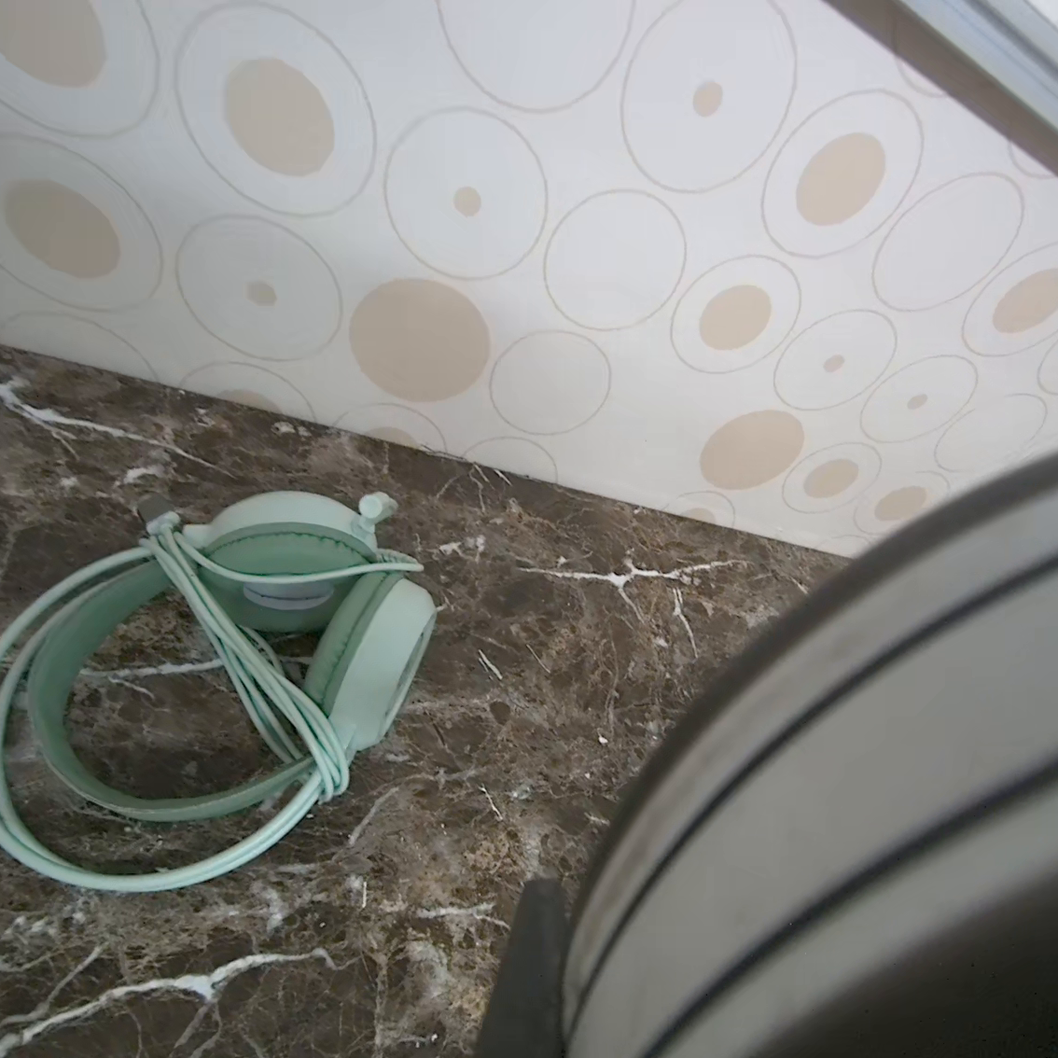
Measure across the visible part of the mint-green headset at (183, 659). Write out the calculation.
Real size ≈ 17.7 cm
Edge pixels: (95, 562), (315, 802)
Apparent size = sqrt((315 - 95)^2 + (802 - 562)^2) = 326 px
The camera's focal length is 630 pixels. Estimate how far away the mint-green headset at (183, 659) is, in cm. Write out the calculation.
Depth = focal length * real size / apparent size = 630 * 17.7 / 326 = 34.2 cm
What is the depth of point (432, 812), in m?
0.405
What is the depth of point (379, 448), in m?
0.536
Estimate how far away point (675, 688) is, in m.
0.550
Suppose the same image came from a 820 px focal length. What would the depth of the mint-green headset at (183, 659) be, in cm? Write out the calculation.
Depth = focal length * real size / apparent size = 820 * 17.7 / 326 = 44.5 cm
